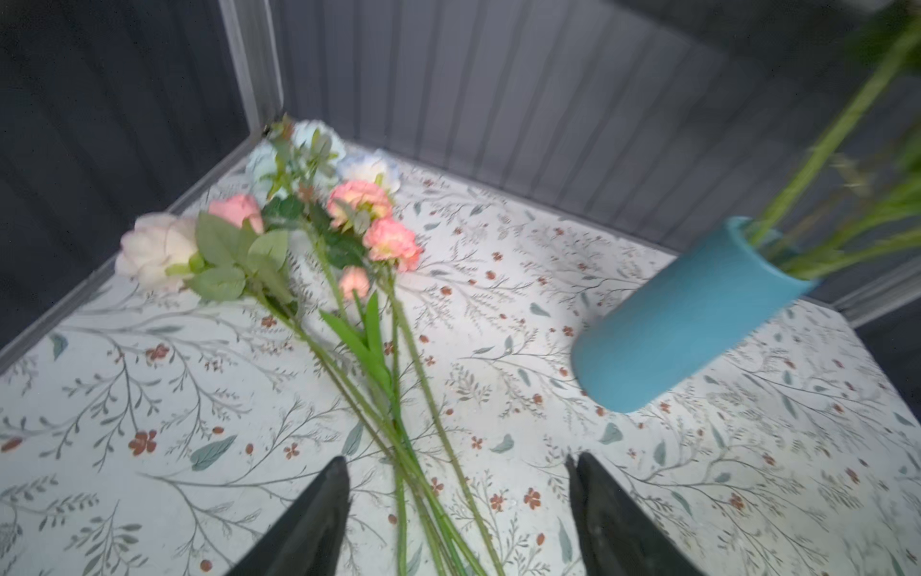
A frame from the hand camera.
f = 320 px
(1) If the peach bloom located at (x=234, y=209) started tipping sideways toward the blue vase located at (x=721, y=289), which side of the peach bloom located at (x=234, y=209), right or left as the camera sees it, would need a brace?
Solution: right
(2) Would cropping away the right half of this picture keep the blue vase located at (x=721, y=289) in view?
Solution: no
(3) If the camera rolled a full turn around its lens axis, which side of the image would the peach bloom located at (x=234, y=209) be on, right or left?
Solution: left
